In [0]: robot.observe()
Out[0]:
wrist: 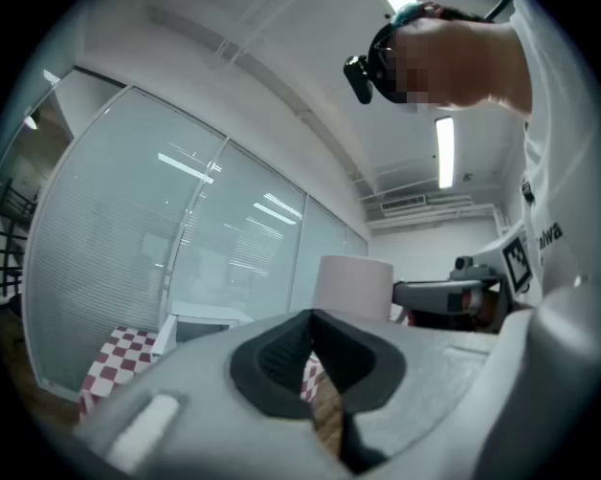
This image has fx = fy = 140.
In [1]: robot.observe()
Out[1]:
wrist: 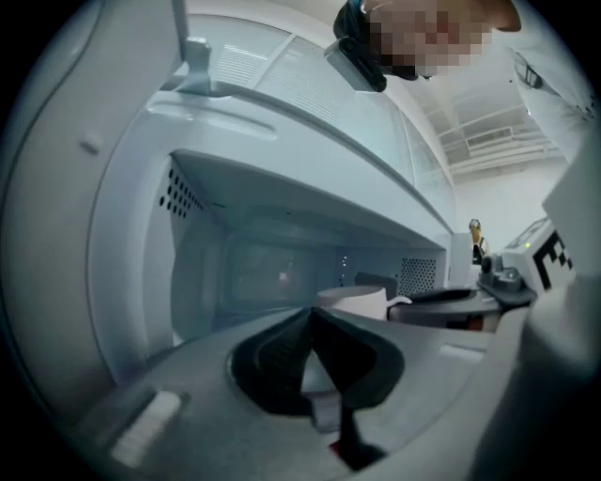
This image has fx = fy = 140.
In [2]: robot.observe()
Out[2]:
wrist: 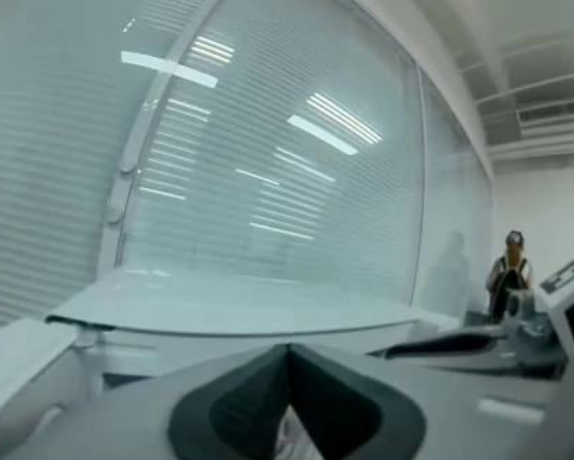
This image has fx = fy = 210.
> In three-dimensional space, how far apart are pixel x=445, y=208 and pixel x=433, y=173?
0.27 meters
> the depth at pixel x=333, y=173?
0.69 meters
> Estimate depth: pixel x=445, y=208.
1.25 meters
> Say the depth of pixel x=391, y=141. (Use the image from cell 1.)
0.82 meters
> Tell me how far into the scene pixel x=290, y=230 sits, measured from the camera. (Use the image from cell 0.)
1.74 meters
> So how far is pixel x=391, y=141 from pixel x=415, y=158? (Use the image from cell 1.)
0.46 meters
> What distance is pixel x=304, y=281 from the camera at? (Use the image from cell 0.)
1.82 meters
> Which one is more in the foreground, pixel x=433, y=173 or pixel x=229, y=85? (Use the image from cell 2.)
pixel x=229, y=85
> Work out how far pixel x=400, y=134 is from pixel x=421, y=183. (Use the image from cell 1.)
0.48 meters
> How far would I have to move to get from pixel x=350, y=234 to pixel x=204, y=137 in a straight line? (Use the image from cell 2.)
0.55 meters
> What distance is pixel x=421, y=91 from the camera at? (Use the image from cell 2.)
1.15 meters
